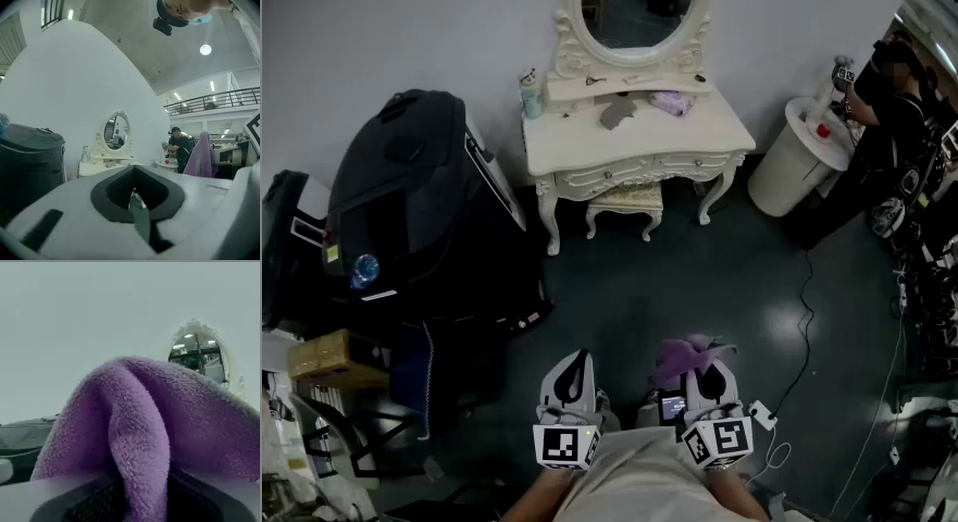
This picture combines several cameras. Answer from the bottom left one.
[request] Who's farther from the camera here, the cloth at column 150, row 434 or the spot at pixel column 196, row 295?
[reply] the spot at pixel column 196, row 295
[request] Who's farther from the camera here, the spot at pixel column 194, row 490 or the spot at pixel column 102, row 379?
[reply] the spot at pixel column 102, row 379
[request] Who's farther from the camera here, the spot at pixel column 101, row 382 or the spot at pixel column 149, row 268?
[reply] the spot at pixel column 149, row 268
